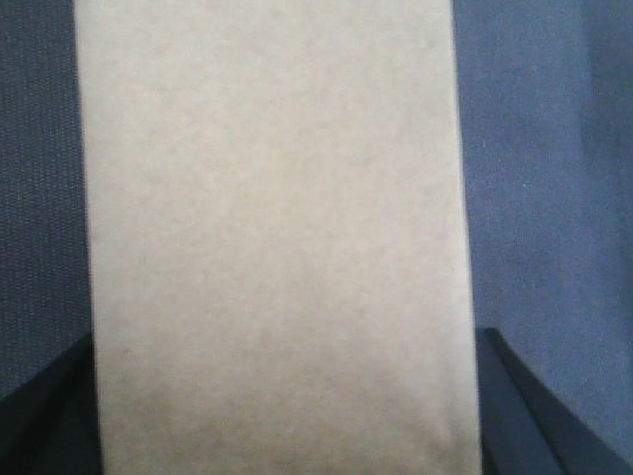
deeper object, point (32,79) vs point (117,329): point (32,79)
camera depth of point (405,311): 75mm
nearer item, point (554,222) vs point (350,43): point (350,43)
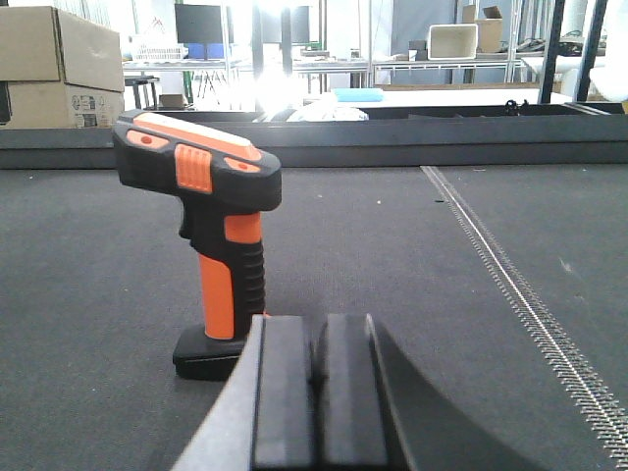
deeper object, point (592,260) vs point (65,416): point (592,260)
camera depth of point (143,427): 303mm
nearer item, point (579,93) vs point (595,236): point (595,236)
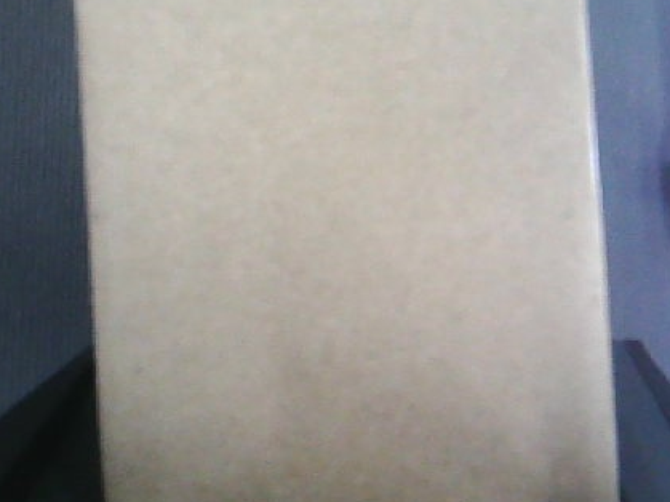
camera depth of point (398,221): 75mm
